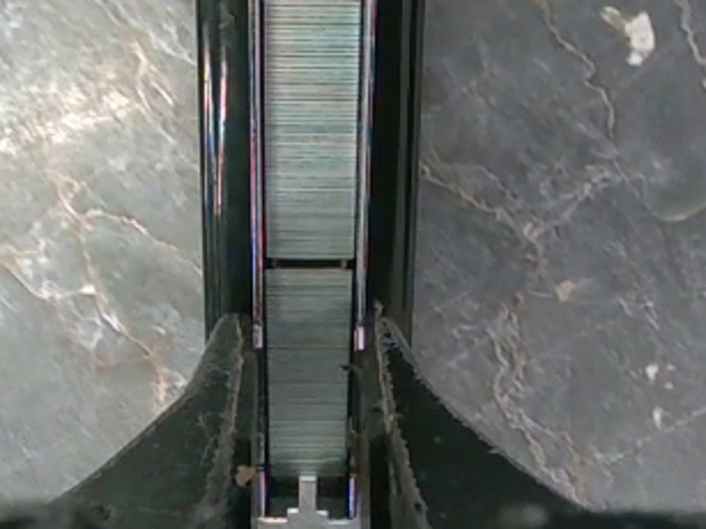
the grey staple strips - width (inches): 0.5
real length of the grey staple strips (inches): 1.4
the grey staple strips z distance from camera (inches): 4.8
